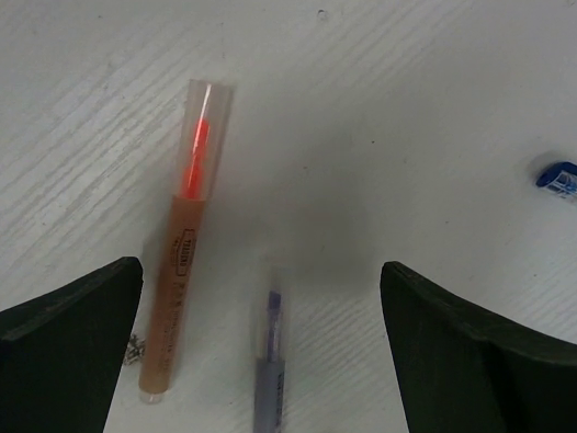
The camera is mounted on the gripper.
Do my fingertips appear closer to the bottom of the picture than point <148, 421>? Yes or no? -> No
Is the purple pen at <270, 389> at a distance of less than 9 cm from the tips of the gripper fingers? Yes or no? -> Yes
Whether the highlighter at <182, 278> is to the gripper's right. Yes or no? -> No
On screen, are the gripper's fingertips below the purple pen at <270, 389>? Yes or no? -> No
